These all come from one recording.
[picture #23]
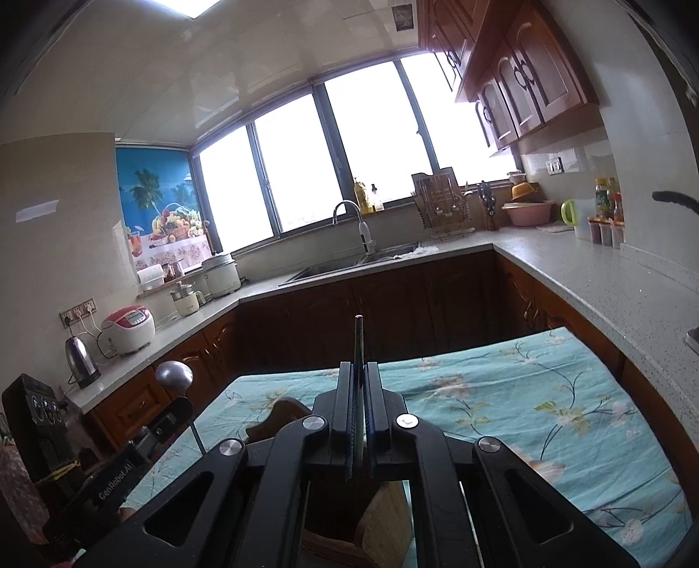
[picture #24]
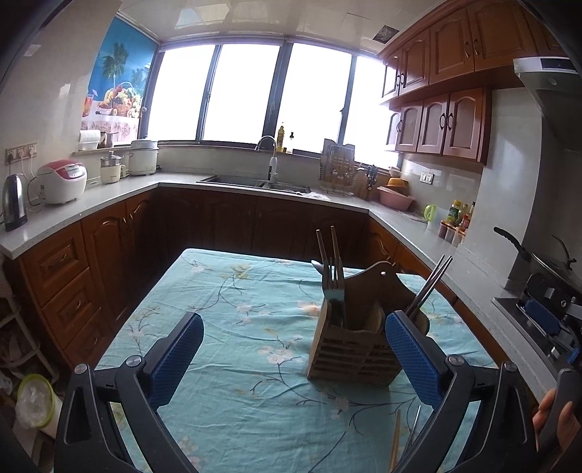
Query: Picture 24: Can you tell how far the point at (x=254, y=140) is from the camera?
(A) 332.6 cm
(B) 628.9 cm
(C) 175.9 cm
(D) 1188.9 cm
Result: (C) 175.9 cm
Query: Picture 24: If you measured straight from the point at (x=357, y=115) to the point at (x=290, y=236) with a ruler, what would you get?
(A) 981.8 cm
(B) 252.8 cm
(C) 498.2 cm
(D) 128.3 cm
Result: (D) 128.3 cm
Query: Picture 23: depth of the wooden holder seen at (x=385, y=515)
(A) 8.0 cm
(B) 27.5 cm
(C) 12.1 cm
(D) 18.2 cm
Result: (C) 12.1 cm
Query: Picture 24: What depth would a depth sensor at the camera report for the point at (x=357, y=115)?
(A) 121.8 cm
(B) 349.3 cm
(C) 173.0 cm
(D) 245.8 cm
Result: (C) 173.0 cm
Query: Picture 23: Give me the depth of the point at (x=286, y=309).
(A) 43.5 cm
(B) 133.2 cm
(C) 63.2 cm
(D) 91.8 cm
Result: (B) 133.2 cm
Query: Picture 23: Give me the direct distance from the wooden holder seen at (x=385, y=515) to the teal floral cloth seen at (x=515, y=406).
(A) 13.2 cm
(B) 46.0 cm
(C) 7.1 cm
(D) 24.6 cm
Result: (D) 24.6 cm
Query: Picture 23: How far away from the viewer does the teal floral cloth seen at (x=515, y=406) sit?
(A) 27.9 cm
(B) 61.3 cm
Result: (A) 27.9 cm
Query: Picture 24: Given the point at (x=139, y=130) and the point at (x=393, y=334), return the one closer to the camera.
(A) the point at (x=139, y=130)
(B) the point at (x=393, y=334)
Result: (B) the point at (x=393, y=334)
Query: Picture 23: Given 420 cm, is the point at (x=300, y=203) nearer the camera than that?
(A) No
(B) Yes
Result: (B) Yes
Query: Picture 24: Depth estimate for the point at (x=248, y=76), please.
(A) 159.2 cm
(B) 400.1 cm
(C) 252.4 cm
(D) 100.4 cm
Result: (A) 159.2 cm
